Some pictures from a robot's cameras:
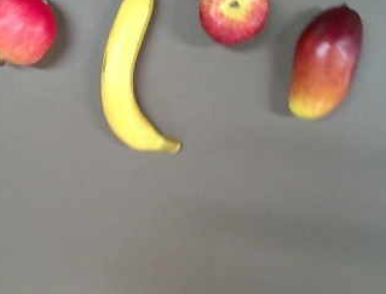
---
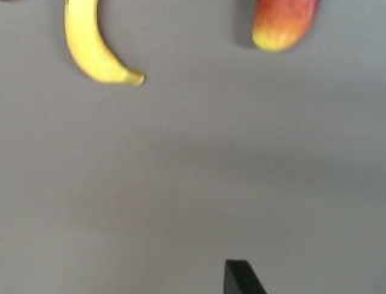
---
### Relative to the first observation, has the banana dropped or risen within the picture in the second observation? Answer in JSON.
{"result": "risen"}

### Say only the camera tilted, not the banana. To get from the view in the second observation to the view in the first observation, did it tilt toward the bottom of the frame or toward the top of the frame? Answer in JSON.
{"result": "toward the top of the frame"}

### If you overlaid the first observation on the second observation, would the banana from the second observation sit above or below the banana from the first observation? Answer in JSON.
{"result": "above"}

